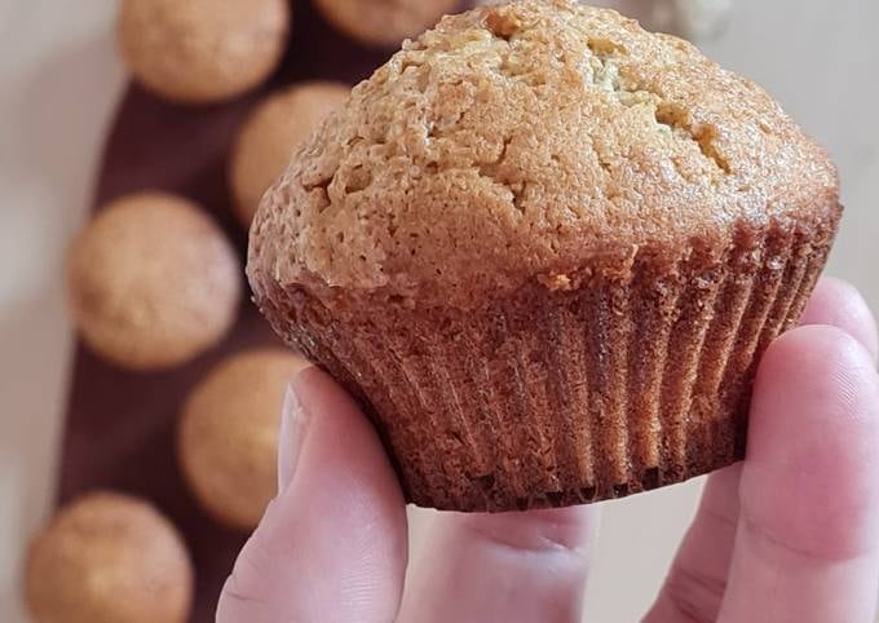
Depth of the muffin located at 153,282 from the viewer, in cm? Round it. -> 64 cm
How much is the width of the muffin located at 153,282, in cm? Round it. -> 7 cm
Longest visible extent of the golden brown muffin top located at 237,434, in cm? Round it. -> 7 cm
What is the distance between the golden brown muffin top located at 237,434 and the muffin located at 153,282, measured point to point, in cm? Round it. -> 7 cm
